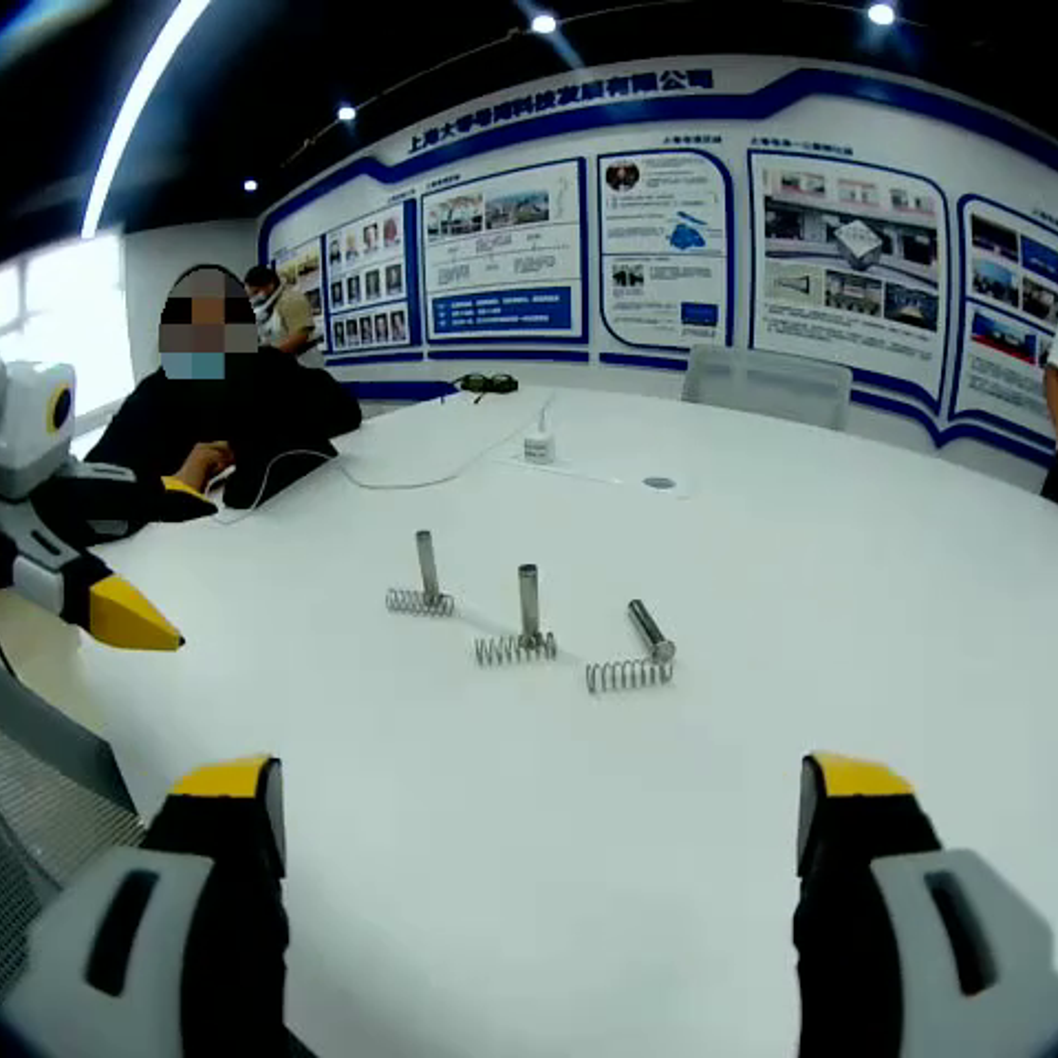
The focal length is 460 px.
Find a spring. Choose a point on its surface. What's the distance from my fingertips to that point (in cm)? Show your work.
Where the fingertips would meet: at (557, 757), depth ≈ 12.5 cm
Spring: at (631, 673), depth ≈ 27.6 cm
Forward = object depth - fingertip depth = 27.6 - 12.5 = 15.1 cm
Right of the fingertips ≈ 5.0 cm
Down from the fingertips ≈ 1.7 cm
Total distance = √(forward² + right² + down²) = √(15.1² + 5.0² + 1.7²) = 16.0 cm
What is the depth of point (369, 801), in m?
0.194
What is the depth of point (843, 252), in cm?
141.1
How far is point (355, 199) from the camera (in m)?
2.569
